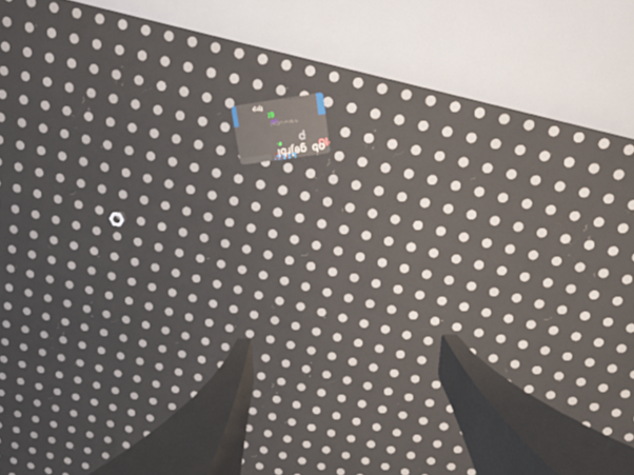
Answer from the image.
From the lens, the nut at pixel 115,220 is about 429mm away.
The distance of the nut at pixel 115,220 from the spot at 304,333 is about 223mm.
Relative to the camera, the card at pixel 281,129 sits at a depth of 398mm.
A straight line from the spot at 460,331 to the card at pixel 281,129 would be 263mm long.
